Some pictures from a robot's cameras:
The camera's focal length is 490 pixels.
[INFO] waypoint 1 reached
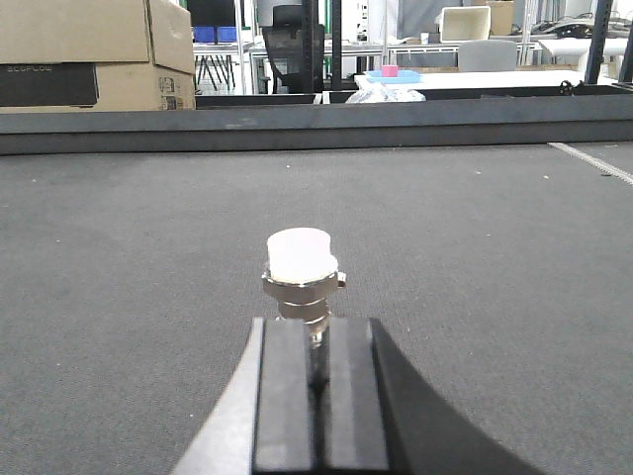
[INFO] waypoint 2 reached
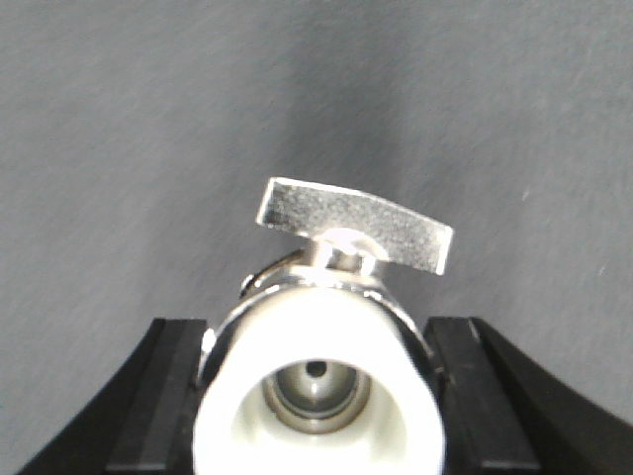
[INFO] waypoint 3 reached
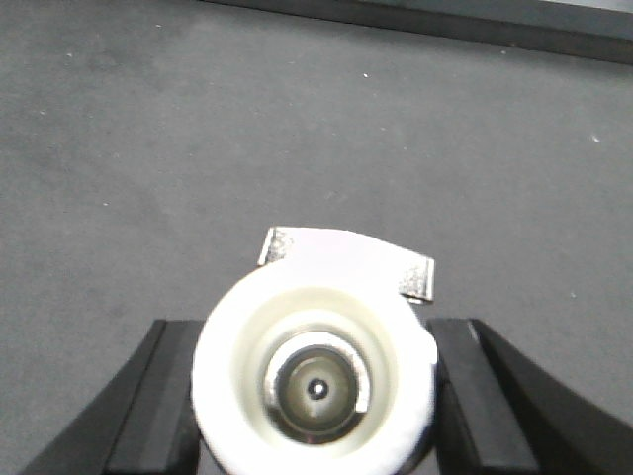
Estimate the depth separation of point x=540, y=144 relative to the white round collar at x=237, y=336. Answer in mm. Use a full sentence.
Relative to the camera, point x=540, y=144 is deeper than the white round collar at x=237, y=336 by 538 millimeters.
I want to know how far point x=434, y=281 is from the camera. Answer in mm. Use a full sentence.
Relative to the camera, point x=434, y=281 sits at a depth of 506 millimeters.
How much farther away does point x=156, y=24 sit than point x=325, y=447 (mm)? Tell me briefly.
Relative to point x=325, y=447, point x=156, y=24 is further back by 659 millimeters.
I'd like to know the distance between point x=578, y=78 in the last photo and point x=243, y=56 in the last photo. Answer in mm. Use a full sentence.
Point x=578, y=78 in the last photo and point x=243, y=56 in the last photo are 493 millimeters apart.
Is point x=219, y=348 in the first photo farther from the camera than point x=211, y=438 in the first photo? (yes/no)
yes
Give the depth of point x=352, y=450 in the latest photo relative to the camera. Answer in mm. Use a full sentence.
In camera coordinates, point x=352, y=450 in the latest photo has a depth of 92 millimeters.
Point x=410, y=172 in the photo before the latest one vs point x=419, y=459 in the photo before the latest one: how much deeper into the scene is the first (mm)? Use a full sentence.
The depth of point x=410, y=172 in the photo before the latest one minus the depth of point x=419, y=459 in the photo before the latest one comes out to 151 millimeters.
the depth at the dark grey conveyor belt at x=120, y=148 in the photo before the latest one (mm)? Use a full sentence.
The dark grey conveyor belt at x=120, y=148 in the photo before the latest one appears at a camera distance of 247 millimeters.
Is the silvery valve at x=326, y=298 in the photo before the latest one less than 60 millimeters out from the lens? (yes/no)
no
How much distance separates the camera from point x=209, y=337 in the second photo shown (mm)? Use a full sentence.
Relative to the camera, point x=209, y=337 in the second photo shown sits at a depth of 108 millimeters.
